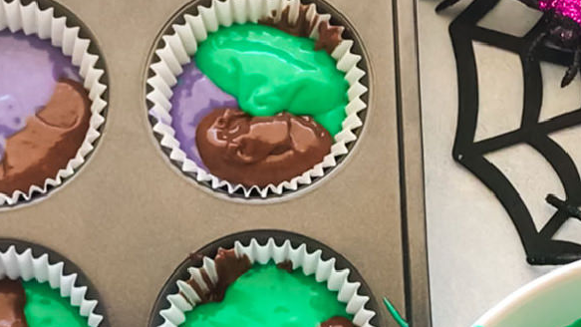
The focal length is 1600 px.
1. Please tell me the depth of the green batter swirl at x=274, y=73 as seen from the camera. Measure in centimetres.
48.8cm
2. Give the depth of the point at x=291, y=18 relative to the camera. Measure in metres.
0.487m
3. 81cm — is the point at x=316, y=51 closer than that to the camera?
Yes
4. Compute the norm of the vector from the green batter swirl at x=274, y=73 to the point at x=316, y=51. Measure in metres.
0.015m
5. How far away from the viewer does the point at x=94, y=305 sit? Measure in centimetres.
47.3cm
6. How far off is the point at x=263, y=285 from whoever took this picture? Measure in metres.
0.480m
